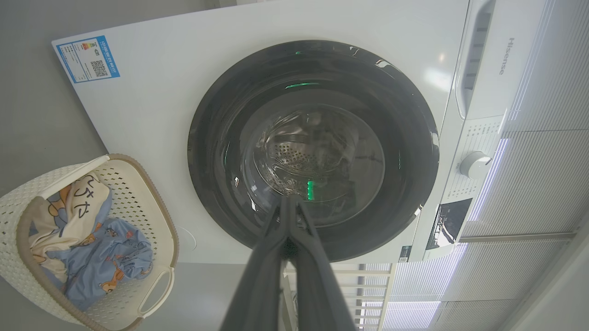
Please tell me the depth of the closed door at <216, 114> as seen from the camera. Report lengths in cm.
38.9

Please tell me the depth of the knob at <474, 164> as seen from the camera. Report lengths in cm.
43.0

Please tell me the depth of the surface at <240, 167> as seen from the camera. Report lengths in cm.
48.5

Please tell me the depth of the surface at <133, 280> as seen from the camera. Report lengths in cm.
47.8

